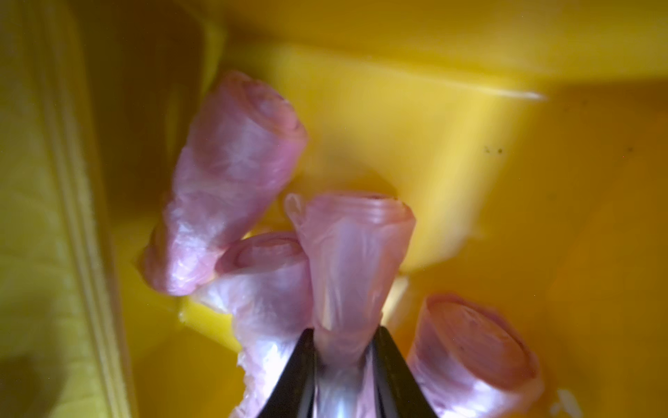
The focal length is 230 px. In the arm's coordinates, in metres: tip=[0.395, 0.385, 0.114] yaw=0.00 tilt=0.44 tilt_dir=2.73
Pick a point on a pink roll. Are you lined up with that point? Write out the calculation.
Pink roll: pixel (356, 253)
Where the gripper would land: (339, 340)
Error right in the picture ≈ 0.009 m
Error up in the picture ≈ 0.041 m
Picture right, in the arm's axes = (cos(yaw), sin(yaw)) = (cos(0.00), sin(0.00)) = (1.000, 0.000)
Picture up, in the arm's axes = (-sin(yaw), cos(yaw)) = (0.000, 1.000)
Move = error right × picture right + error up × picture up = 0.009 × (1.000, 0.000) + 0.041 × (0.000, 1.000) = (0.009, 0.041) m
Goal = tip + move = (0.395, 0.385) + (0.009, 0.041) = (0.404, 0.426) m
Distance to move = √(0.009² + 0.041²) = 0.042 m
Lined up (within 0.02 m)? 0.042 ≥ 0.02, so no
